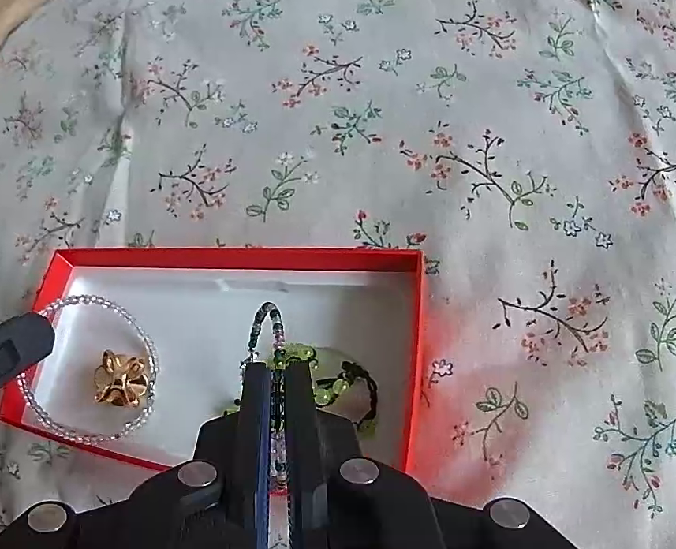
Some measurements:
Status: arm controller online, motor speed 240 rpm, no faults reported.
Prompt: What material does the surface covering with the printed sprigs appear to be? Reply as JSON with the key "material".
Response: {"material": "fabric"}

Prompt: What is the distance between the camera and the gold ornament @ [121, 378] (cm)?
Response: 19.4cm

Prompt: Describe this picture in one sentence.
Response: A black gripper reaches over a shallow red-rimmed box holding beaded jewelry and a gold-colored piece, all resting on a floral-patterned cloth.

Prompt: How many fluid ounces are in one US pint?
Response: One US pint contains 16 US fluid ounces.

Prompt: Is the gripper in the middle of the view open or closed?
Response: Nearly closed

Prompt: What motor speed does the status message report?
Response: The reported motor speed is 240 rpm.

